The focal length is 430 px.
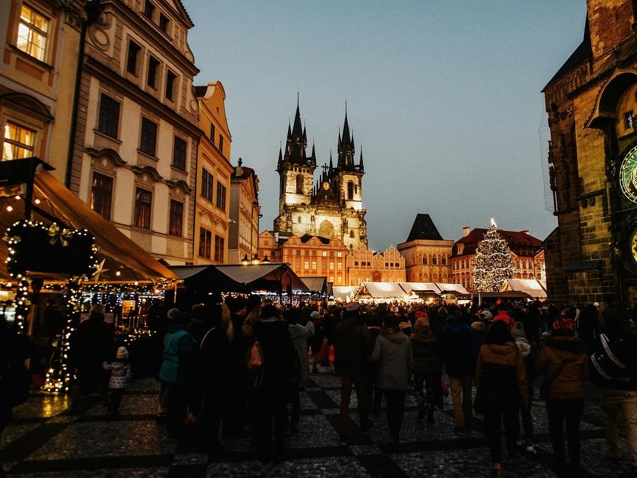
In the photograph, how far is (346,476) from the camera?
475 cm

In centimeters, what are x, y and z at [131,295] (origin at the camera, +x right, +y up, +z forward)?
(-664, -202, 1558)

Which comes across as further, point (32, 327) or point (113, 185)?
point (113, 185)

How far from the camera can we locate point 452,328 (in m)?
6.60

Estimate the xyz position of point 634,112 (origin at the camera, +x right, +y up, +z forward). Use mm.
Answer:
(12866, 5144, 16704)

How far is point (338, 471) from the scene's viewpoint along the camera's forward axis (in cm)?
491

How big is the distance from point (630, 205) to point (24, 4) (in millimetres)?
22693

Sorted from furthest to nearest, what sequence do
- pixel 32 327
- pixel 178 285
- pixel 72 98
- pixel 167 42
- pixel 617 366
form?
pixel 167 42
pixel 72 98
pixel 178 285
pixel 32 327
pixel 617 366

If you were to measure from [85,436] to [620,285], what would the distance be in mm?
18993

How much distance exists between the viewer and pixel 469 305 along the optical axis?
33017 mm

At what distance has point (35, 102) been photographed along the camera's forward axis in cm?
1358

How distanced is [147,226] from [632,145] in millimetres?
20137

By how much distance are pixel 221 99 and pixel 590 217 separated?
21.9 meters

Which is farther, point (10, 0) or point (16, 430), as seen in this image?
point (10, 0)

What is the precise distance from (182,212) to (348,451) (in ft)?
55.1

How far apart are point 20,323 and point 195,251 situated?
1308 cm

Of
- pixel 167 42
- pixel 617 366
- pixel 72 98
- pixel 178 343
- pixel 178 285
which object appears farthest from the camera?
pixel 167 42

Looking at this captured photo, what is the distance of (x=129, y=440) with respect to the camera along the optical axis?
6.08 metres

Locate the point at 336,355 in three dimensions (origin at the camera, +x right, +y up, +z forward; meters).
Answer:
(0.28, -1.74, 6.38)

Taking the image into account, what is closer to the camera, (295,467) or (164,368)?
(295,467)

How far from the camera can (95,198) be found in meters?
16.1

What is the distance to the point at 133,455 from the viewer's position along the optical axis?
5.48 meters

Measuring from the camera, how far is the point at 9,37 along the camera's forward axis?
13.1m
